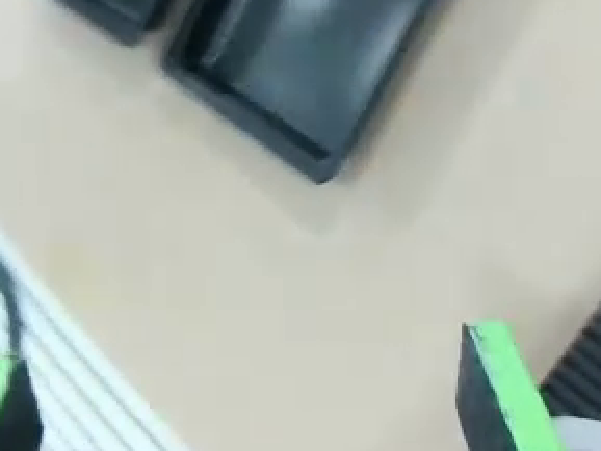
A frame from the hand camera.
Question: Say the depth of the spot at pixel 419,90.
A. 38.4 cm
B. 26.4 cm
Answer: A

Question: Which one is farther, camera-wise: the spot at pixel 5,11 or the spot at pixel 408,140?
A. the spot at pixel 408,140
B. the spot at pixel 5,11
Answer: B

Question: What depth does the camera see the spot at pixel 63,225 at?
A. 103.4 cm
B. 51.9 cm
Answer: B

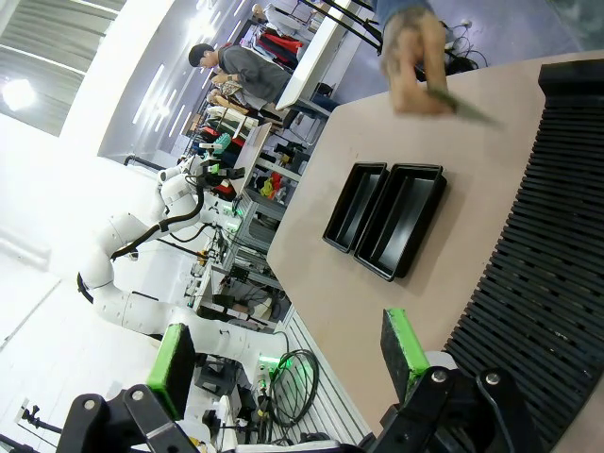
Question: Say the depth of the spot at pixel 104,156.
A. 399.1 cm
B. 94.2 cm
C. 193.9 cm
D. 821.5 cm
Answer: A

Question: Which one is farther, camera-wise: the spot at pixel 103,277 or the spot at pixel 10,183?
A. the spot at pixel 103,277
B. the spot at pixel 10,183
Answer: B

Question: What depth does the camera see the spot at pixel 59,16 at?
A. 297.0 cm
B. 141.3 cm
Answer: A

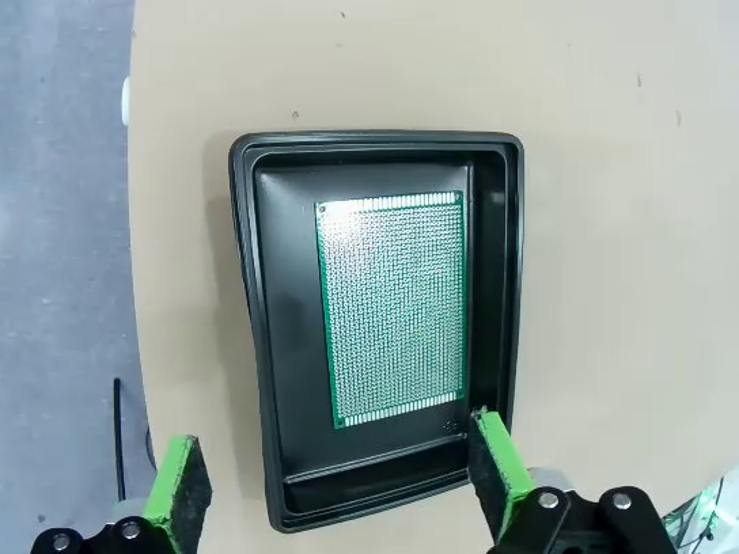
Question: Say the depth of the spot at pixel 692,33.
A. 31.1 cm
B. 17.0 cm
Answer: A

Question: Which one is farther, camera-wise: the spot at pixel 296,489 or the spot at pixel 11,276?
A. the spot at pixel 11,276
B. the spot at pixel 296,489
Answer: A

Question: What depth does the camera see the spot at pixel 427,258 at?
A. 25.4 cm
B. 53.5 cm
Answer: A

